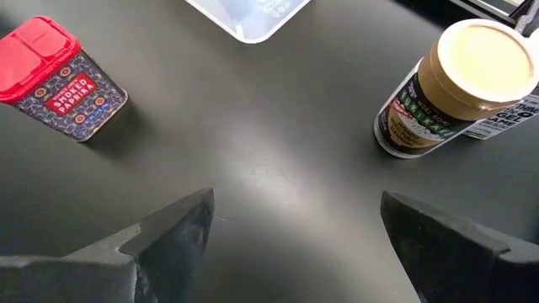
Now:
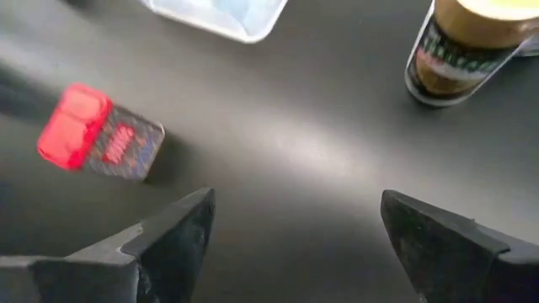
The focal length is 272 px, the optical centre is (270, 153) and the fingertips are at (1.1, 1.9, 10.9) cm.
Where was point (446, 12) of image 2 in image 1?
[427, 75]
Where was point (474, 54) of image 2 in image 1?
[439, 118]
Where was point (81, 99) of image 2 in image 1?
[45, 31]
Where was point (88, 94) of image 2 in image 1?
[56, 28]
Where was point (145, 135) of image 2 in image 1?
[104, 94]
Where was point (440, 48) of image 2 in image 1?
[413, 104]
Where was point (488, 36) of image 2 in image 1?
[454, 106]
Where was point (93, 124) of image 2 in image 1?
[50, 62]
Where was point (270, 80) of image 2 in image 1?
[253, 85]
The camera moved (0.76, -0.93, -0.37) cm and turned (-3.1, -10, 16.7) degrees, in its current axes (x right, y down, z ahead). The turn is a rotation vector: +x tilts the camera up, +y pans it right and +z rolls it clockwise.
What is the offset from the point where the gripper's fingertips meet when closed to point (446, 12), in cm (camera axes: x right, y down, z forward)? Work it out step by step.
In image 1: (427, 75)
Lens distortion: small
Corrected for the turn = (427, 75) rotated by (3.1, 10, -16.7) degrees = (465, -8)
Disparity in y = -8 - 12 = -20 px
Pixels from centre = -8 - 153 = -161 px
Depth = (focal length * move down - pixels from centre * move ahead) / disparity = (272 * (-0.93) - (-161) * (-0.37)) / (-20) = (-252.96 - 59.57) / (-20) = -312.53 / (-20) = 15.6 cm
Right of the camera ~ 10.2 cm
Down from the camera ~ -8.1 cm
From the fingertips = (right, down, depth) - fingertips = (10.2, -8.1, 15.6) - (1.1, 1.9, 10.9) = (9.1, -10.0, 4.7) cm
Between the fingers? no
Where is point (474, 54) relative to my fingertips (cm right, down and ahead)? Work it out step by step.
In image 1: (439, 118)
Lens distortion: small, but the parallax is too slight for a reliable depth
Depth ~ 15.9 cm
Right of the camera ~ 12.1 cm
Down from the camera ~ -5.9 cm
From the fingertips = (right, down, depth) - fingertips = (12.1, -5.9, 15.9) - (1.1, 1.9, 10.9) = (11.0, -7.8, 5.0) cm
Between the fingers? no
